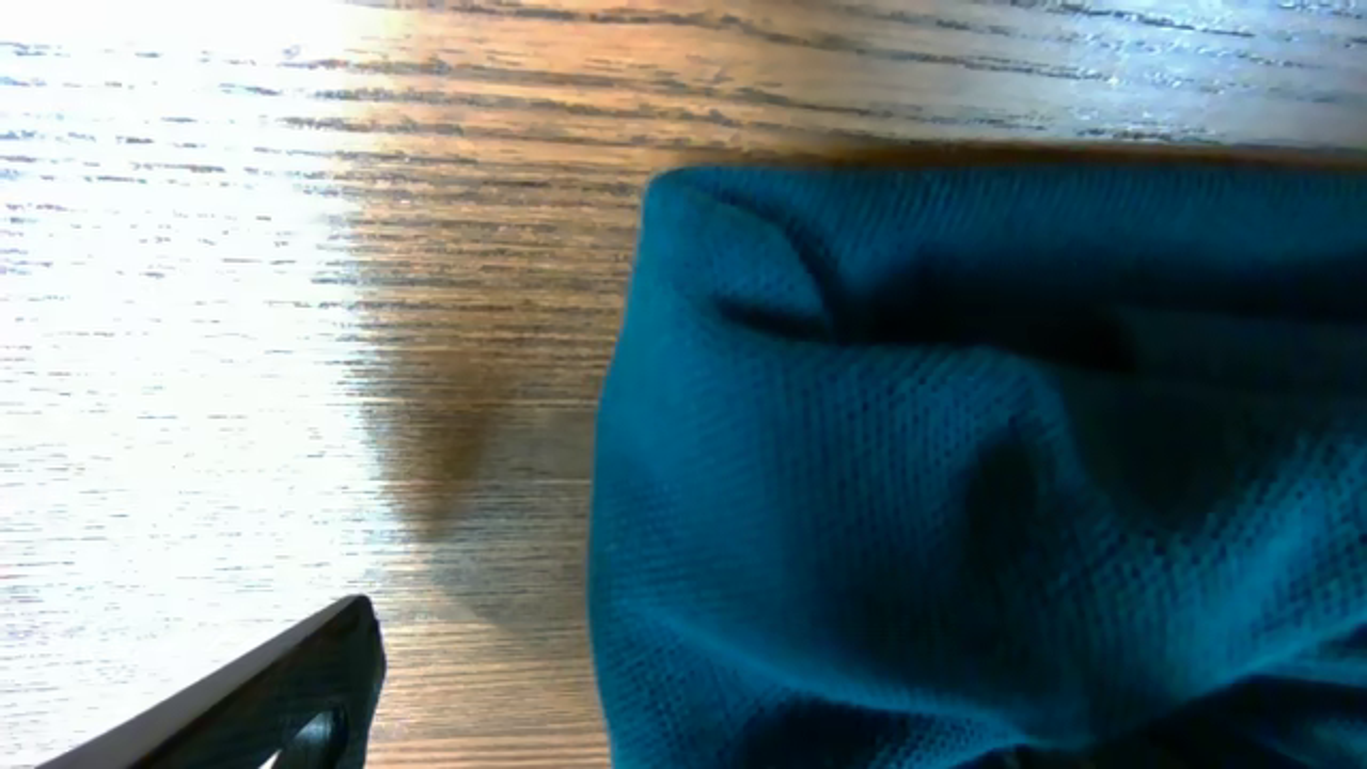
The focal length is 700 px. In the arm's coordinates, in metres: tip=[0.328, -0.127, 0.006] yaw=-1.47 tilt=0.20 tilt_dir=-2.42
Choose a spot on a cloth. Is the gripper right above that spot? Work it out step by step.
Cloth: at (983, 471)
Spot straight below the gripper: (678, 631)
Error right in the image: about 0.031 m
Error up in the image: about 0.034 m
Image right, in the arm's axes = (cos(yaw), sin(yaw)) = (cos(-1.47), sin(-1.47)) = (0.101, -0.995)
Image up, in the arm's axes = (-sin(yaw), cos(yaw)) = (0.995, 0.101)
Move = error right * image right + error up * image up = 0.031 * (0.101, -0.995) + 0.034 * (0.995, 0.101) = (0.037, -0.027) m
Goal = tip + move = (0.328, -0.127) + (0.037, -0.027) = (0.365, -0.154) m
Distance to move = sqrt(0.037^2 + (-0.027)^2) = 0.046 m
Lined up (within 0.02 m)? 0.046 >= 0.02, so no
